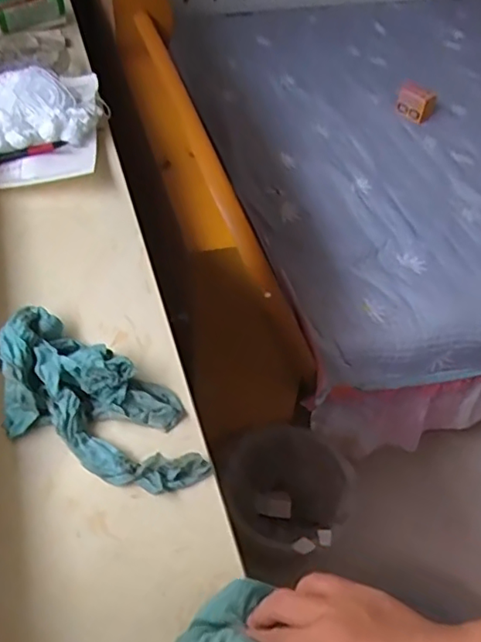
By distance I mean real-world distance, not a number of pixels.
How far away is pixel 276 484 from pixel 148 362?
91.4cm

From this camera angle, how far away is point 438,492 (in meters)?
1.474

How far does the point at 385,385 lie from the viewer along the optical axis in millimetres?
1310

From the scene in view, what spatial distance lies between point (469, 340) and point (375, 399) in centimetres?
24.6

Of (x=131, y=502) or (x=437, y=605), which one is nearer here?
(x=131, y=502)

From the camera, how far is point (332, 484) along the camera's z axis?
120.6cm

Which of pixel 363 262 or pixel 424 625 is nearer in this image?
pixel 424 625

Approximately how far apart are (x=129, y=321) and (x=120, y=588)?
0.881ft

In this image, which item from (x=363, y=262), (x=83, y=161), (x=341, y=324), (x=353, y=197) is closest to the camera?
(x=83, y=161)

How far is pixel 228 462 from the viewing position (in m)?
1.232

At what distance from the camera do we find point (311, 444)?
1350 mm

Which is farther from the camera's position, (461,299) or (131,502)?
(461,299)

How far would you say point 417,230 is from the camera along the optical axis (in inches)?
59.26

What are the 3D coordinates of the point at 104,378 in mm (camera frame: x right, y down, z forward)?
(-119, 50, 501)

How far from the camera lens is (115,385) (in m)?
0.504

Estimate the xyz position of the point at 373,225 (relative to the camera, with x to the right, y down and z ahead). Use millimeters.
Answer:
(344, -245, 1486)

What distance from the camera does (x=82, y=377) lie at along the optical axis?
50.5 centimetres

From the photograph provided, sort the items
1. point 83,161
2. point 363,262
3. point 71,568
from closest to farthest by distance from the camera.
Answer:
1. point 71,568
2. point 83,161
3. point 363,262

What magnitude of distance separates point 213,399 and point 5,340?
0.783 meters

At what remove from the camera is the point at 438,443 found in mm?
1498

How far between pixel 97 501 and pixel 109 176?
465 millimetres

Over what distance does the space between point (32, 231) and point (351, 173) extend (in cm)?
118.7

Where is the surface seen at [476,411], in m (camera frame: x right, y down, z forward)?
(0.627, 0.241, 1.516)
